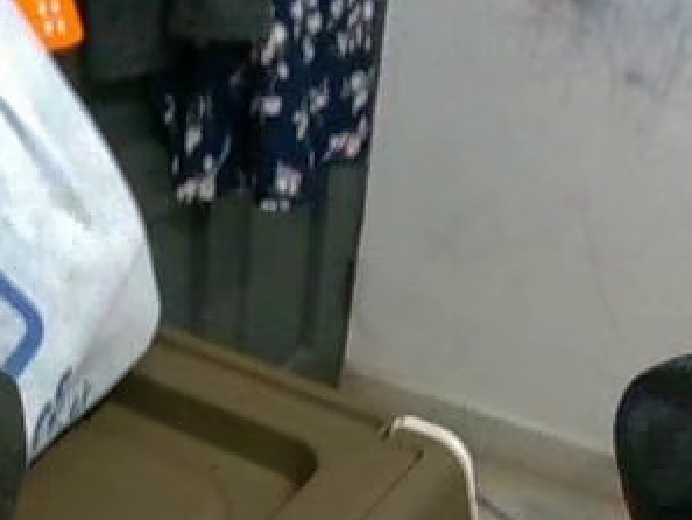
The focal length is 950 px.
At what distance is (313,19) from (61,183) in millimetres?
715

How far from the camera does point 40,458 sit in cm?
30.5

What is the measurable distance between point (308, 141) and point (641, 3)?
51.8 centimetres

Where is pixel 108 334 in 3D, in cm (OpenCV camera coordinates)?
(-7.7, 2.4, 30.2)

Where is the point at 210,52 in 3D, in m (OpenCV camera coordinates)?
(-0.129, -0.194, 0.910)

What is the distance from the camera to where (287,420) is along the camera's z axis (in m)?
0.319

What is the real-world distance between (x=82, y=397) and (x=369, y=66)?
914 millimetres

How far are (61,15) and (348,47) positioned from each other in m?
0.448

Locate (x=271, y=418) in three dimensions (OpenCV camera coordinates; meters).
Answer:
(-0.026, 0.054, 0.320)

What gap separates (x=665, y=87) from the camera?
1246 millimetres

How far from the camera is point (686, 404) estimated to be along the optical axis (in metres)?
0.091

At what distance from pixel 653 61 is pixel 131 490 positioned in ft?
3.600

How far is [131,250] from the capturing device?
0.319m

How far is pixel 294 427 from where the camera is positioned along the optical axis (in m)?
0.315

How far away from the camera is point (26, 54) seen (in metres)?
0.305

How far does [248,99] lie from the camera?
3.036 feet

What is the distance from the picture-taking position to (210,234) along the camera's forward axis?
1.072 metres
